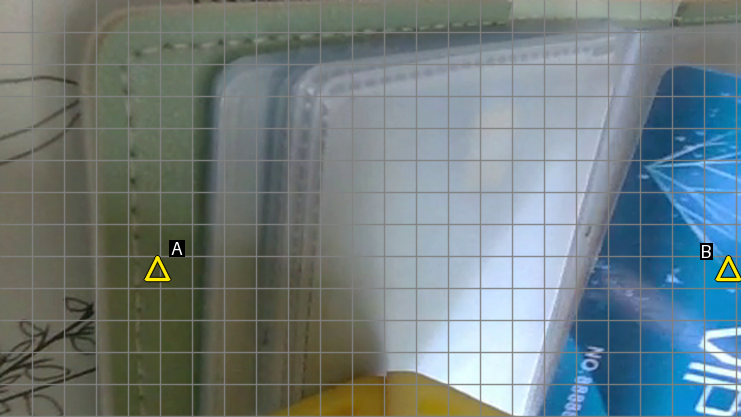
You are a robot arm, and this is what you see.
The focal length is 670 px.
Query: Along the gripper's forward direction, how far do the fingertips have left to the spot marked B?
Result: about 27 millimeters
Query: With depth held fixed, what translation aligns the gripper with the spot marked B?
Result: right by 60 millimeters, up by 5 millimeters
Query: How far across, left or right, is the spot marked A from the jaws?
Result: left by 25 millimeters
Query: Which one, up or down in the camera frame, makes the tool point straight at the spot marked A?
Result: up
